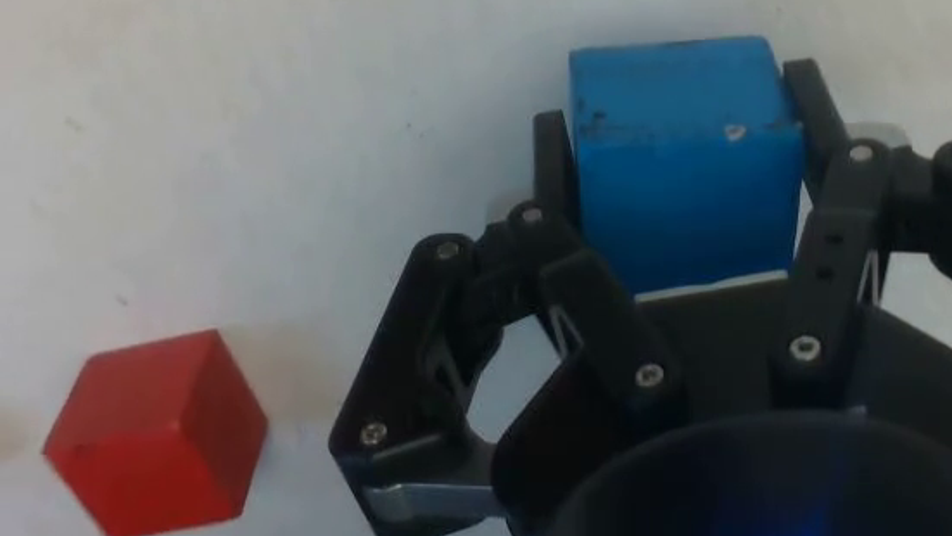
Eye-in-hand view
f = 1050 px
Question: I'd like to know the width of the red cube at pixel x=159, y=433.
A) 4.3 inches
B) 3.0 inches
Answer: B

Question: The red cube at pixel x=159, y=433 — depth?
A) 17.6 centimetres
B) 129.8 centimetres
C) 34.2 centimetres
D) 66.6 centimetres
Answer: C

